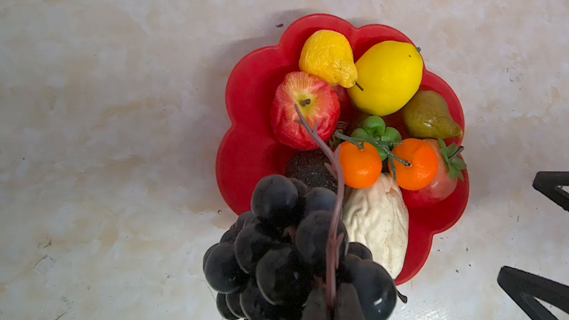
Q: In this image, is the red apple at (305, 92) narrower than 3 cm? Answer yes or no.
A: No.
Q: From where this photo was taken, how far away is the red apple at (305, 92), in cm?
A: ~28.8 cm.
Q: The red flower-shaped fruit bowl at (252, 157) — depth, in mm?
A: ~298 mm.
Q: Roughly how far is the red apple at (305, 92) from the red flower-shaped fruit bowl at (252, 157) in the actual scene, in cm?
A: ~7.6 cm.
